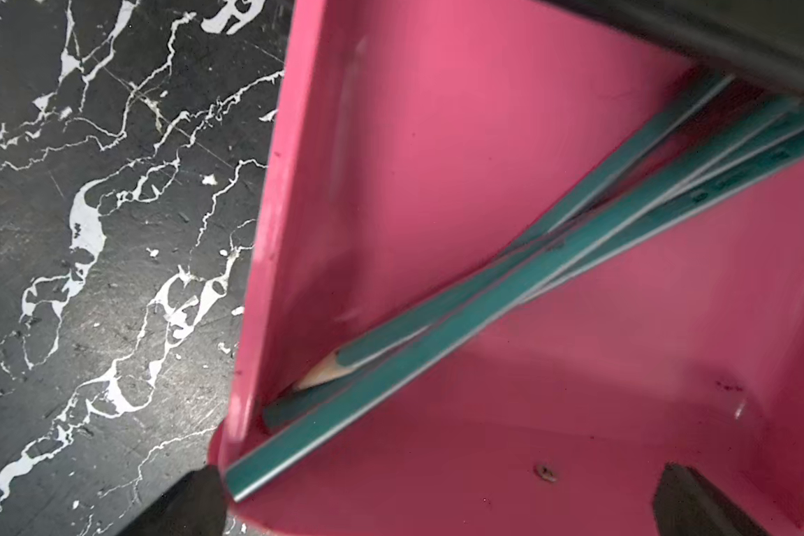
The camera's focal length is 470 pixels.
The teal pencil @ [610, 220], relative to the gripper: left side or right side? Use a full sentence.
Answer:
Relative to the end effector, the teal pencil @ [610, 220] falls on the right.
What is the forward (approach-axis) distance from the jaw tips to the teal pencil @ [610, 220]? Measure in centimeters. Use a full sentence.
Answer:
Depth-wise, along the approach, the teal pencil @ [610, 220] lies in front of the fingers by 5.0 cm.
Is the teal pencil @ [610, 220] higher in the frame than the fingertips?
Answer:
Yes.
